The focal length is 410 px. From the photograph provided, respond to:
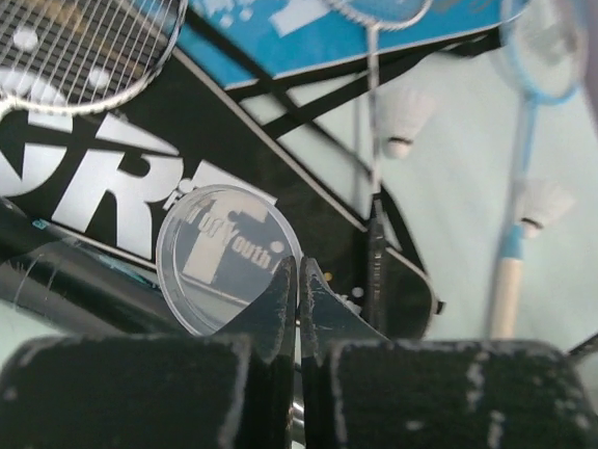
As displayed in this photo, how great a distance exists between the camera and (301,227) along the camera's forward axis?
1.378 ft

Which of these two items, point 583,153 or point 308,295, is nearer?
point 308,295

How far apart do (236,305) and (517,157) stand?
53.4cm

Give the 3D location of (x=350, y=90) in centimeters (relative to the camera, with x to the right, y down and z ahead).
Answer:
(6.1, -15.9, 47.9)

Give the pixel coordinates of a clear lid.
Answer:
(223, 260)

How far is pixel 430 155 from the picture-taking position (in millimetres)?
511

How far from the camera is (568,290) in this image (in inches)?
22.41

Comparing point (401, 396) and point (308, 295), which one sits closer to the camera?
point (401, 396)

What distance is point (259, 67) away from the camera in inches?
16.84

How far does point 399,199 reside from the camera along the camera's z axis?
48.4 centimetres

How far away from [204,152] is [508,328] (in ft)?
1.361

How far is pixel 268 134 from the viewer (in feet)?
1.354

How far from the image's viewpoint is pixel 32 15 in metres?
0.342

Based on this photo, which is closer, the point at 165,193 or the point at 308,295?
the point at 308,295

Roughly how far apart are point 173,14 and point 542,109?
21.21 inches

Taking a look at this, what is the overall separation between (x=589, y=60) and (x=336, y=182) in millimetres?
562

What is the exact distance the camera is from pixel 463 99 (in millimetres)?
548

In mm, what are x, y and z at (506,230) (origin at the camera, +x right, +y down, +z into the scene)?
(280, 8, 541)
